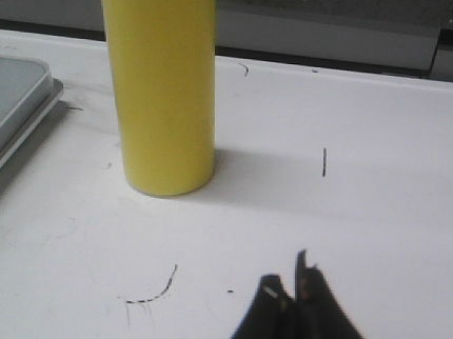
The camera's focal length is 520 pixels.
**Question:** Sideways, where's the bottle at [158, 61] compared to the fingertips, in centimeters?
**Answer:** left 7.3

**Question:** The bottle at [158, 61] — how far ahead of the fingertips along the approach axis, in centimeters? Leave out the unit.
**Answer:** 19.0

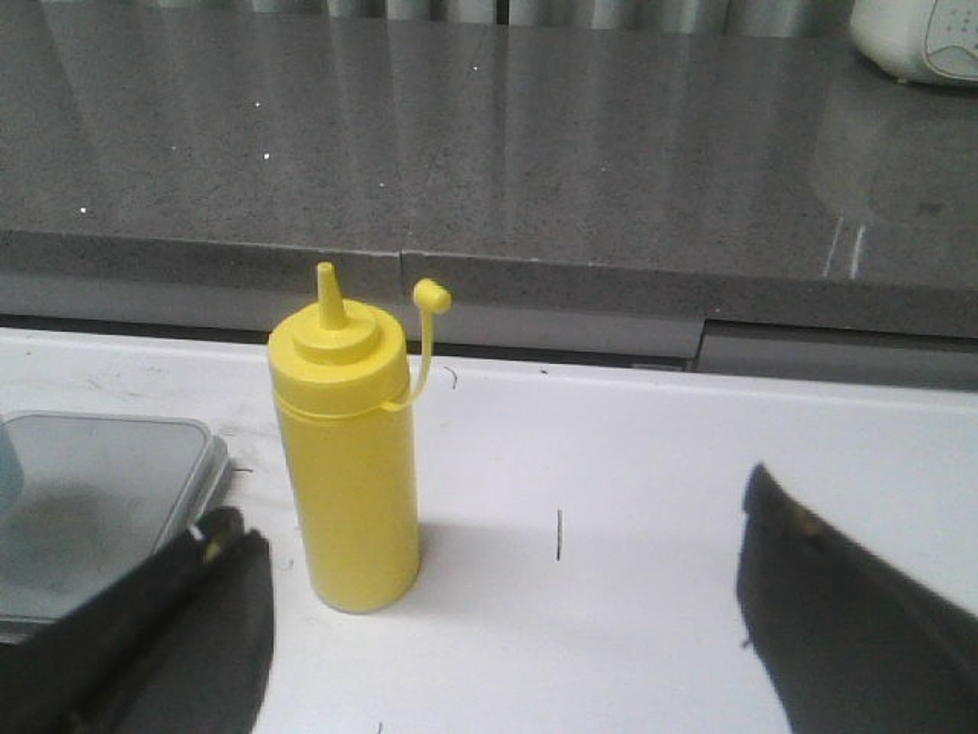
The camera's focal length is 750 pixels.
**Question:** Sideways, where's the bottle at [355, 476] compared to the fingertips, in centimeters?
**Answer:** left 6.3

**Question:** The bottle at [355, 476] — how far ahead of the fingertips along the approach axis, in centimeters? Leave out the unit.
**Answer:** 20.0

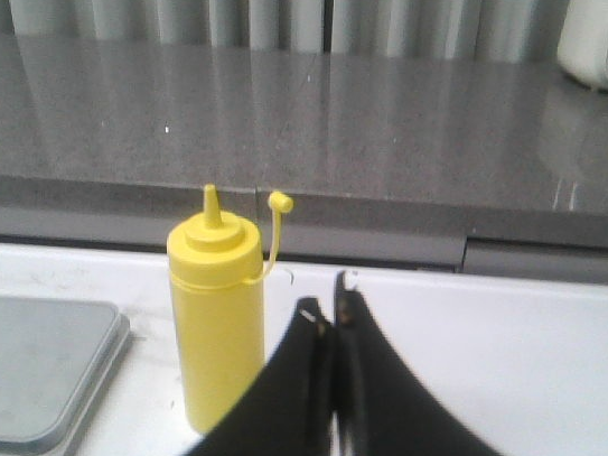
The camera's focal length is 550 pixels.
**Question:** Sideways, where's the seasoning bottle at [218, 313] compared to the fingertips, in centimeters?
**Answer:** left 7.1

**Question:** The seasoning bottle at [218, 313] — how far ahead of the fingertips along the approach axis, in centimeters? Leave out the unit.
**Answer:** 20.6

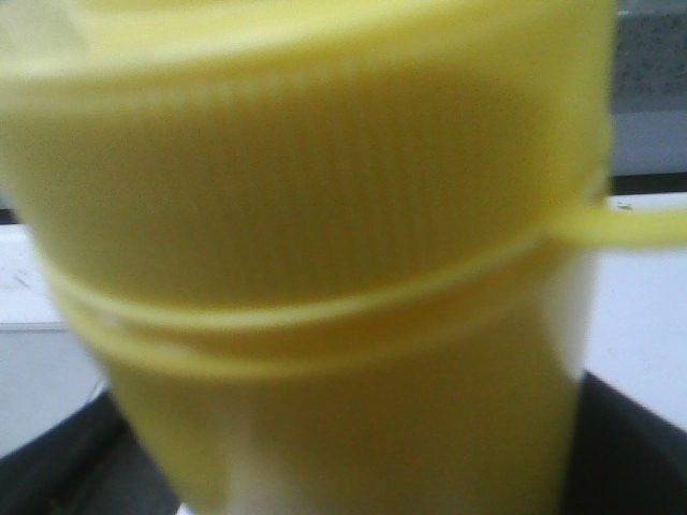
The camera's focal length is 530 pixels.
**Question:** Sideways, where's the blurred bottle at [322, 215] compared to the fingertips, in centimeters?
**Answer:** left 1.0

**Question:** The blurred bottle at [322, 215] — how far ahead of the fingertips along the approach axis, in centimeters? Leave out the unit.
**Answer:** 8.9

